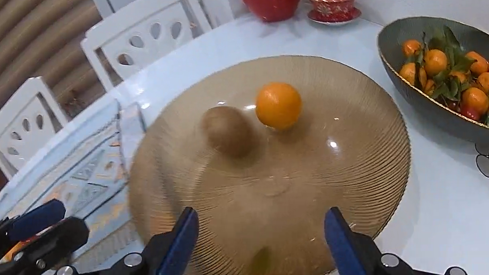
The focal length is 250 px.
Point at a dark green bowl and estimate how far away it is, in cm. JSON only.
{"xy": [394, 34], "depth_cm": 30.8}
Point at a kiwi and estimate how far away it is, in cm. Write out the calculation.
Pixel: (229, 133)
Opposite edges: (212, 108), (243, 156)
Apparent size = √((243 − 212)² + (156 − 108)²) = 57 px
Actual size ≈ 6.6 cm
Depth = focal length × actual size / apparent size = 250 × 6.6 / 57 = 28.9 cm
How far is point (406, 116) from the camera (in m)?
0.289
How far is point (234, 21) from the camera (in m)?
0.641
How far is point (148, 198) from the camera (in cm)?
23.6
